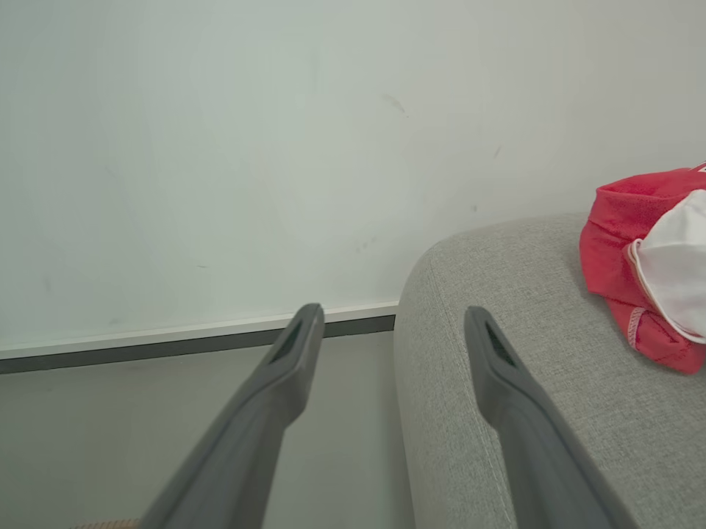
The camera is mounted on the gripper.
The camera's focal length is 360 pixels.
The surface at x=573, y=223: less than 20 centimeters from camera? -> Nope
